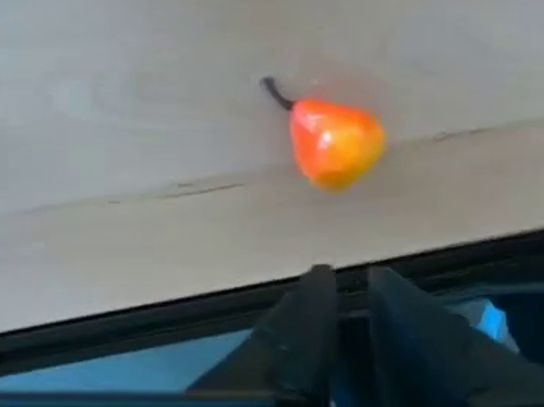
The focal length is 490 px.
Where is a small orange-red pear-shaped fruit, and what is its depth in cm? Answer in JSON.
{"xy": [335, 129], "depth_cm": 18.5}
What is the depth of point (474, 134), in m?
0.215
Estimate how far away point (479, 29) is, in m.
0.195
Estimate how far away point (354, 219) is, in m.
0.227
